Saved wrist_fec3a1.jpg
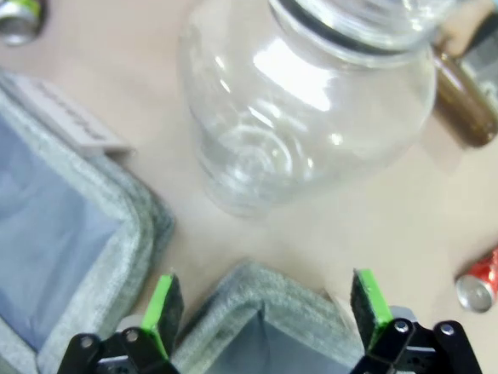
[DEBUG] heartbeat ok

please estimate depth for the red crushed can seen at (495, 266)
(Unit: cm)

around 24.0 centimeters

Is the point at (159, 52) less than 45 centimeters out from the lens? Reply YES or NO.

YES

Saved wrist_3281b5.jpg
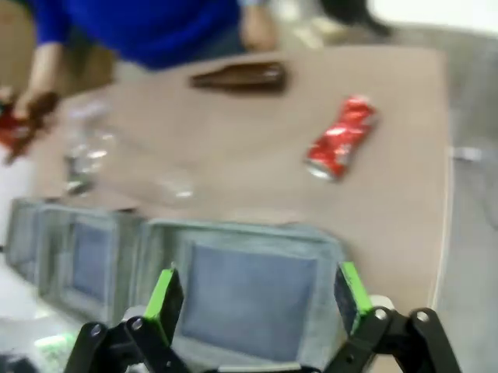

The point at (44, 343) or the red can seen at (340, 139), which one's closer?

the red can seen at (340, 139)

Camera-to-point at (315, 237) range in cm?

around 30.5 centimeters

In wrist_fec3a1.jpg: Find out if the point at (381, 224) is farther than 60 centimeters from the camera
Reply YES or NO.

NO

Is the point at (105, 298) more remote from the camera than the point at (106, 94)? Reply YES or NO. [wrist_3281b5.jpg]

NO

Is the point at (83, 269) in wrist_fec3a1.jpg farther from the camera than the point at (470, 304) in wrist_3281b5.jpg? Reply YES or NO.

NO

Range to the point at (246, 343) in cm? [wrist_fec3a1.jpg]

around 22.8 centimeters

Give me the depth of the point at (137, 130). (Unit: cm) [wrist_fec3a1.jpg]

around 24.9 centimeters

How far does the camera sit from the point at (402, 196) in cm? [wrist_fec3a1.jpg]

around 27.1 centimeters

